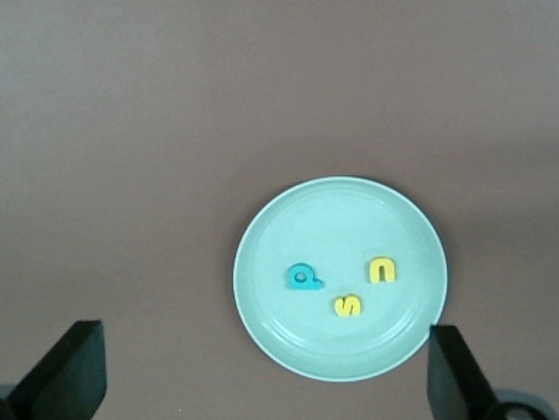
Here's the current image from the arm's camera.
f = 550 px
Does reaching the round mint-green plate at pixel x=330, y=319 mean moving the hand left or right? From what I can see, right.
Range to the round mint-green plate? The camera is 53.3 cm from the round mint-green plate.
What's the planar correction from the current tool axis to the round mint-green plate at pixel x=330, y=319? The alignment correction needed for the round mint-green plate at pixel x=330, y=319 in the gripper's frame is 3.6 cm right and 16.0 cm down.
